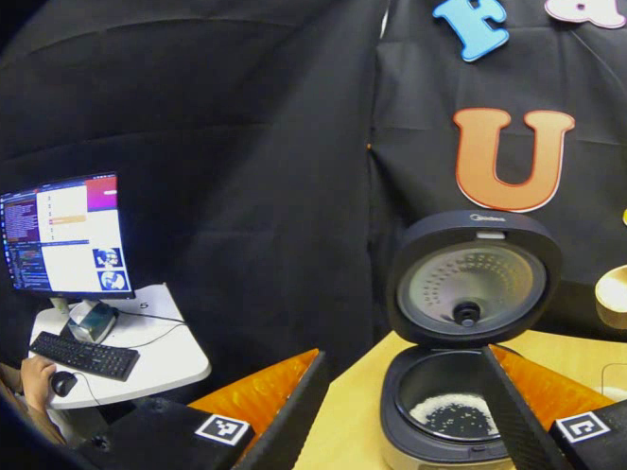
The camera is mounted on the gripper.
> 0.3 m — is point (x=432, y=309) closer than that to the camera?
no
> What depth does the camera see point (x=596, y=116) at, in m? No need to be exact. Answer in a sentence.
The camera is 0.38 m from point (x=596, y=116).
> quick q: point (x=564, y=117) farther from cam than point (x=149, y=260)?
no
